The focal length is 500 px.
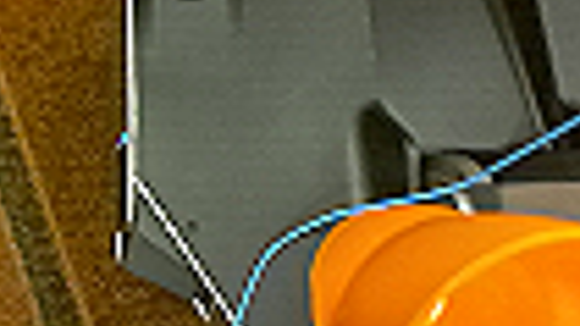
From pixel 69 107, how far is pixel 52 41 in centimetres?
9.6

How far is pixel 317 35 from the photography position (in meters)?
0.461

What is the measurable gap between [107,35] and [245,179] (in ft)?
1.300

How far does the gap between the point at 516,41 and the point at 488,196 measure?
0.225 meters

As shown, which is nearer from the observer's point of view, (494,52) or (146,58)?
(146,58)

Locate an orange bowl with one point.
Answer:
(499, 301)

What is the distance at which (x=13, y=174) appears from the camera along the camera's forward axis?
644mm

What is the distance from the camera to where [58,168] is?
0.659m

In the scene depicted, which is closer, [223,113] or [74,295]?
[223,113]

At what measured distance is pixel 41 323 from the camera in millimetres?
647

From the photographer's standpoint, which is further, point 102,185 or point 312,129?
point 102,185

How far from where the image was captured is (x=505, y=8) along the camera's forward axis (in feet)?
1.852

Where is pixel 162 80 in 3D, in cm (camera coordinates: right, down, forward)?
(-11.0, -7.2, 42.4)

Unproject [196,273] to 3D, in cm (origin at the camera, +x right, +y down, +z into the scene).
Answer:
(-7.6, 8.9, 40.1)

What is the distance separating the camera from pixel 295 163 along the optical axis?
0.434 metres

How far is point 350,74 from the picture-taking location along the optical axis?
461 millimetres

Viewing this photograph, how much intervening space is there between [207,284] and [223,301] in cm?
1.9

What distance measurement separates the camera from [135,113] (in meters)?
0.413
